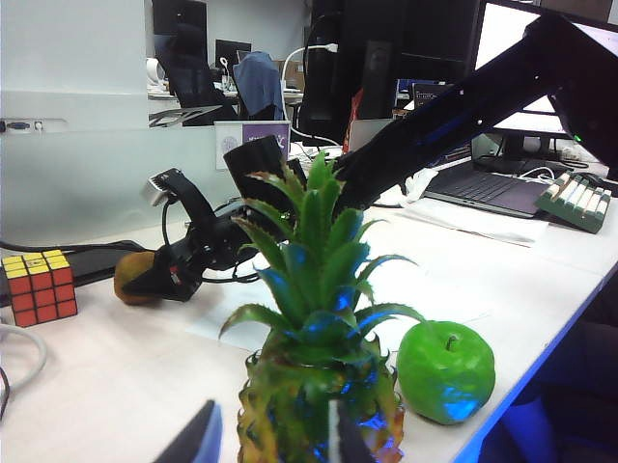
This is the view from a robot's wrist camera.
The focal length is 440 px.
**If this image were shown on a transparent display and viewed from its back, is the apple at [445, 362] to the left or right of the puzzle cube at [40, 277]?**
Left

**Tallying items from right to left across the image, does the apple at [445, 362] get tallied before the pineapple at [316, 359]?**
Yes

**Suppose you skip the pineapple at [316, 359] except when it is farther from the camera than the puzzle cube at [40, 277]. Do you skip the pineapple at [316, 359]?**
Yes

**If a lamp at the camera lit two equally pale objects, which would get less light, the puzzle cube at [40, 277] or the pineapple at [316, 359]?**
The puzzle cube

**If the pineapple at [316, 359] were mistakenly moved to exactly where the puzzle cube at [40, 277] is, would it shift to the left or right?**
Left

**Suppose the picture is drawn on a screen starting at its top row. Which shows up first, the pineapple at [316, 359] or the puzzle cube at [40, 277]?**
The puzzle cube

